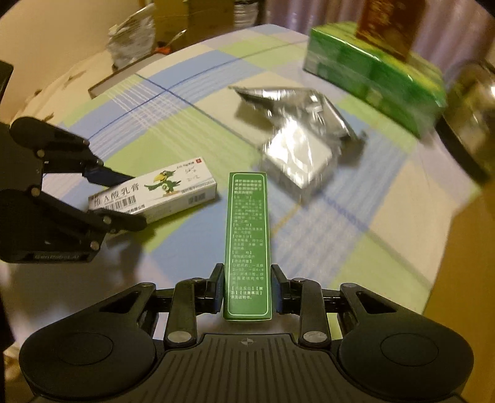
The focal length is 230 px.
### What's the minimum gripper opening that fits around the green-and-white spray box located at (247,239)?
23 mm or so.

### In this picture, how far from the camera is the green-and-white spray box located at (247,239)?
125 mm or so.

